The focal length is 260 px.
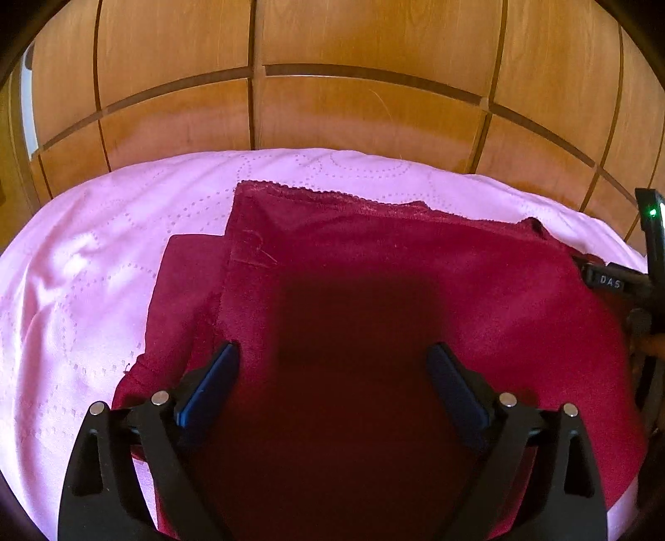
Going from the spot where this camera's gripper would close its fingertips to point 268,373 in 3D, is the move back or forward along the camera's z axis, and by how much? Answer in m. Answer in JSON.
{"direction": "back", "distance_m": 0.025}

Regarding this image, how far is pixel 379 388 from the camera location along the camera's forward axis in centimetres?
10.5

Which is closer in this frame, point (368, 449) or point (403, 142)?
point (368, 449)

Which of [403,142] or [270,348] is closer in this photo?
[270,348]

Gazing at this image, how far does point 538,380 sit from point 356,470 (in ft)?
0.36

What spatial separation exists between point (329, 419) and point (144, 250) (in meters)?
0.21

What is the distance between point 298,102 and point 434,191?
11.05 inches

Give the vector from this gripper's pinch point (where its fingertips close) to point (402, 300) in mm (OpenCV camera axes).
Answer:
(40, -22, 8)

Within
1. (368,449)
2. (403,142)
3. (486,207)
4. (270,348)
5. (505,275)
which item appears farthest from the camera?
(403,142)

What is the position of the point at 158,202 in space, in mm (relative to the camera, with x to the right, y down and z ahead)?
(-203, -88, 241)

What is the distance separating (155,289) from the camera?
5.01 inches

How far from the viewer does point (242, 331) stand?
0.372 ft

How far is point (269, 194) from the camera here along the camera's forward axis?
0.16m

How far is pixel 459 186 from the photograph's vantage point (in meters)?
0.30

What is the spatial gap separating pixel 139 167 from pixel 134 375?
0.41 m

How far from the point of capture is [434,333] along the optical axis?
0.12 metres

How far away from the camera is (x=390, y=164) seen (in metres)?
0.33

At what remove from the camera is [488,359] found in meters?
0.11

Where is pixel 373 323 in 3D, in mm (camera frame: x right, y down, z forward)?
(21, 23, 128)

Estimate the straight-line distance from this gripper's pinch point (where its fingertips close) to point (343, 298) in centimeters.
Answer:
2.5

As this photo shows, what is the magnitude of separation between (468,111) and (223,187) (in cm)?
43.0

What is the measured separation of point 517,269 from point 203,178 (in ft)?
1.12

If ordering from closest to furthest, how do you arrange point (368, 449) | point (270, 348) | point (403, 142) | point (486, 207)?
point (368, 449) → point (270, 348) → point (486, 207) → point (403, 142)

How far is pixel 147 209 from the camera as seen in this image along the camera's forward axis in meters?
0.23

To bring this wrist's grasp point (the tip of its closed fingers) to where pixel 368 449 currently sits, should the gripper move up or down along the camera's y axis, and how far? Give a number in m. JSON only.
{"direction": "down", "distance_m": 0.034}

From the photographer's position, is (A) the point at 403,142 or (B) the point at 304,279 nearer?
(B) the point at 304,279

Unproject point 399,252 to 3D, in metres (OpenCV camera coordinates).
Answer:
(0.042, -0.016, 0.156)
